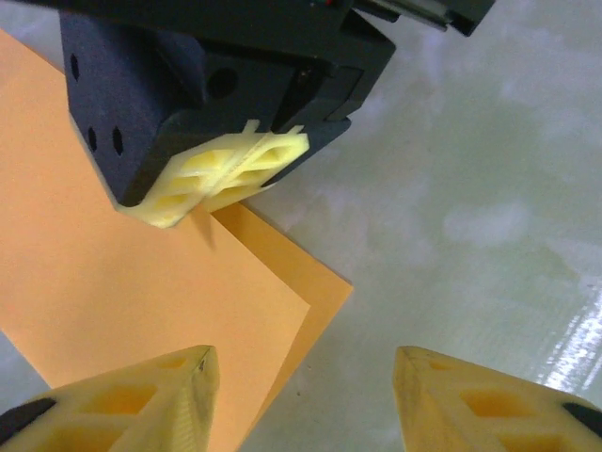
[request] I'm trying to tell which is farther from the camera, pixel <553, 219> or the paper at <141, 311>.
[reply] the paper at <141, 311>
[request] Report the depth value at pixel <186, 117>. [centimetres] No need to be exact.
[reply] 6 cm
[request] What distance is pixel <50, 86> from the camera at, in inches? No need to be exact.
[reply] 7 in
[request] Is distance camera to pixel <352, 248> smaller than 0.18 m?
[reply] yes
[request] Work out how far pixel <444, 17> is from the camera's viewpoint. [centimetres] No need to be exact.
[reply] 9 cm
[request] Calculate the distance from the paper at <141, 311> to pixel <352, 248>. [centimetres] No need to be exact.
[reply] 8 cm
